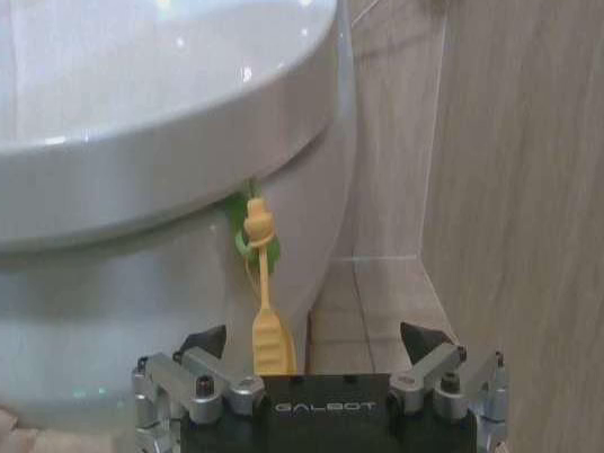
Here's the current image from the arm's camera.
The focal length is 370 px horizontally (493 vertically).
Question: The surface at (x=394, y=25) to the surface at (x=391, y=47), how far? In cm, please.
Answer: About 3.5 centimetres, straight-line.

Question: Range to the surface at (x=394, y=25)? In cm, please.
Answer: Roughly 79.0 centimetres from the viewpoint.

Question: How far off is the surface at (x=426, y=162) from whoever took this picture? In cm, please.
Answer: 87.7 centimetres, roughly.

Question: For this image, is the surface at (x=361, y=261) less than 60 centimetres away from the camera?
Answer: no

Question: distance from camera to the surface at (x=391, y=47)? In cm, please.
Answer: That's 80.4 centimetres.

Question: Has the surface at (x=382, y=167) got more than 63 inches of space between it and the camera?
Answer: no

